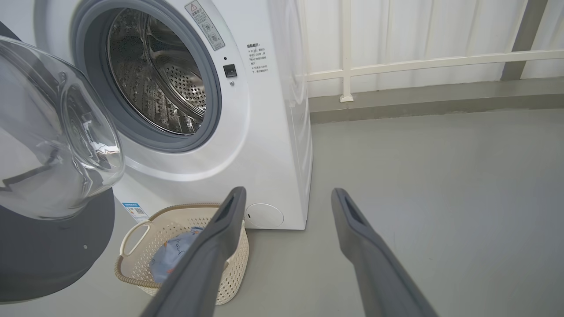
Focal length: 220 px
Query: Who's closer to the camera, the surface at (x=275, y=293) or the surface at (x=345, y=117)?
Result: the surface at (x=275, y=293)
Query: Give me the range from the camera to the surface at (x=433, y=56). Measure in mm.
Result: around 1010 mm
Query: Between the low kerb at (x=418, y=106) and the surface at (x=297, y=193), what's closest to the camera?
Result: the surface at (x=297, y=193)
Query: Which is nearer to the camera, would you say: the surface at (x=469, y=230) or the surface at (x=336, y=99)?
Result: the surface at (x=469, y=230)
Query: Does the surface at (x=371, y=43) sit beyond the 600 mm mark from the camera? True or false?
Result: true
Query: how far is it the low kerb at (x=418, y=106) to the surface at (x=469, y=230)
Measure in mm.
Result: around 706 mm
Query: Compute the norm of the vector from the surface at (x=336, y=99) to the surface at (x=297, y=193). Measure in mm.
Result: around 840 mm
